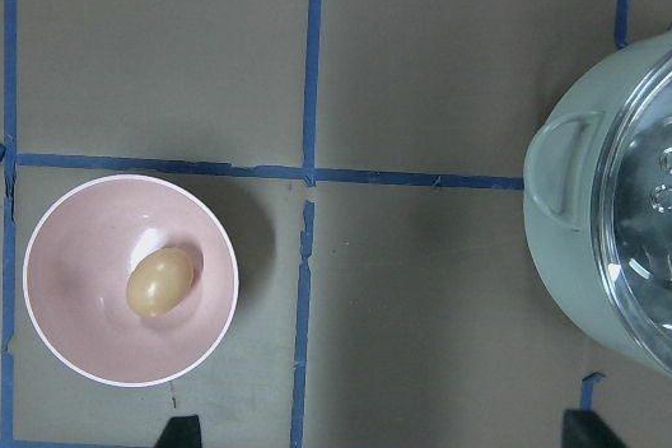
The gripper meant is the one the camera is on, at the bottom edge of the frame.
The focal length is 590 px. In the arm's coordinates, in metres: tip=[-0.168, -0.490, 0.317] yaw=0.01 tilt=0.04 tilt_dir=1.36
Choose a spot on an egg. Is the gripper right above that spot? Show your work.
Egg: pixel (161, 280)
Going straight down, the gripper lands at: (344, 262)
Offset right in the picture ≈ -0.138 m
Offset up in the picture ≈ -0.007 m
Picture right, in the arm's axes = (cos(yaw), sin(yaw)) = (cos(0.01), sin(0.01)) = (1.000, 0.010)
Picture up, in the arm's axes = (-sin(yaw), cos(yaw)) = (-0.010, 1.000)
Move = offset right × picture right + offset up × picture up = -0.138 × (1.000, 0.010) + (-0.007) × (-0.010, 1.000) = (-0.138, -0.008) m
Goal = tip + move = (-0.168, -0.490) + (-0.138, -0.008) = (-0.306, -0.498) m
Length of the move = √((-0.138)² + (-0.008)²) = 0.138 m
Lined up (within 0.02 m)? 0.138 ≥ 0.02, so no
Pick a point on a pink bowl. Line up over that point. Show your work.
Pink bowl: pixel (63, 332)
Going straight down, the gripper lands at: (344, 262)
Offset right in the picture ≈ -0.206 m
Offset up in the picture ≈ -0.041 m
Picture right, in the arm's axes = (cos(yaw), sin(yaw)) = (cos(0.01), sin(0.01)) = (1.000, 0.010)
Picture up, in the arm's axes = (-sin(yaw), cos(yaw)) = (-0.010, 1.000)
Move = offset right × picture right + offset up × picture up = -0.206 × (1.000, 0.010) + (-0.041) × (-0.010, 1.000) = (-0.206, -0.043) m
Goal = tip + move = (-0.168, -0.490) + (-0.206, -0.043) = (-0.374, -0.533) m
Length of the move = √((-0.206)² + (-0.043)²) = 0.210 m
Lined up before the move (within 0.02 m)? 0.210 ≥ 0.02, so no
